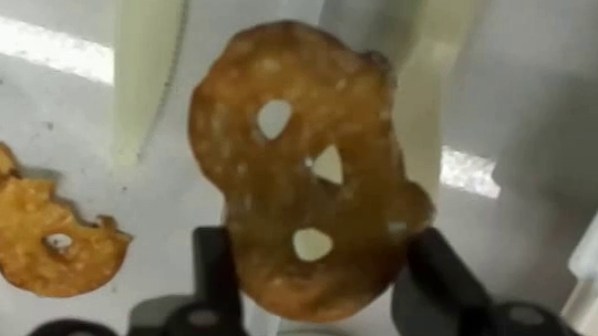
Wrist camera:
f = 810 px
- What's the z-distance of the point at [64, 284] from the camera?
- roughly 21 centimetres
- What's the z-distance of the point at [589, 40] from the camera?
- roughly 21 centimetres
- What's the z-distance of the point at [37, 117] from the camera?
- roughly 20 centimetres
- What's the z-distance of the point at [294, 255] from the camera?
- roughly 16 centimetres
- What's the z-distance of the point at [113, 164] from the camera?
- roughly 21 centimetres
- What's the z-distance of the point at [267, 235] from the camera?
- roughly 16 centimetres
